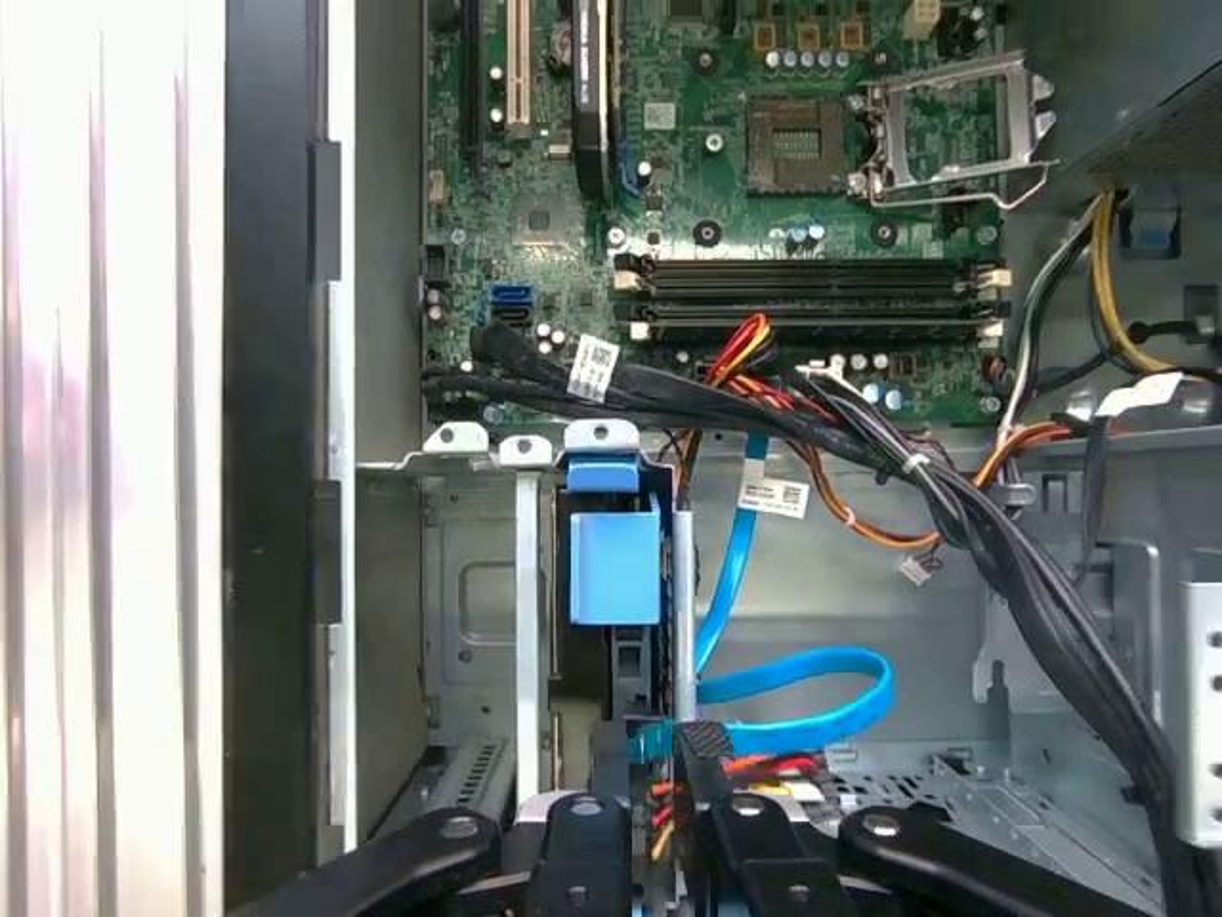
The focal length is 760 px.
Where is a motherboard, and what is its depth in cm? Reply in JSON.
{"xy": [659, 170], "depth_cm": 32.1}
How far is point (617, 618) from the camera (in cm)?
17.7
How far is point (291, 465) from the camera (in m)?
0.162
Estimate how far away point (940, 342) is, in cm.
31.8
